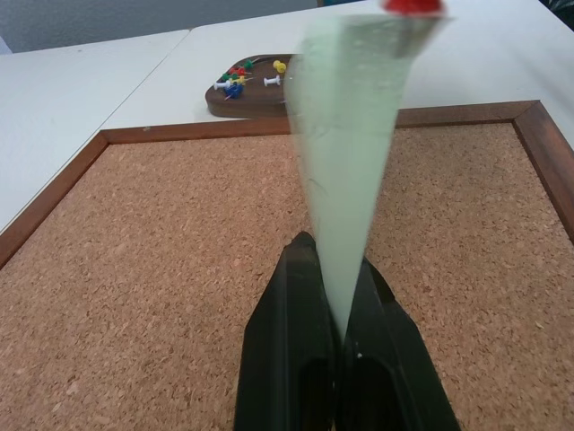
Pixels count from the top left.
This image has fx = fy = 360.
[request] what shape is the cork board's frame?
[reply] The frame is rectangular.
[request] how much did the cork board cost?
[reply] Can't tell the cork board's price from the photo.
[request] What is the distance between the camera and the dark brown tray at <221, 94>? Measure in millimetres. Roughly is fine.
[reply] Approx. 283 millimetres.
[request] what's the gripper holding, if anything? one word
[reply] Paper
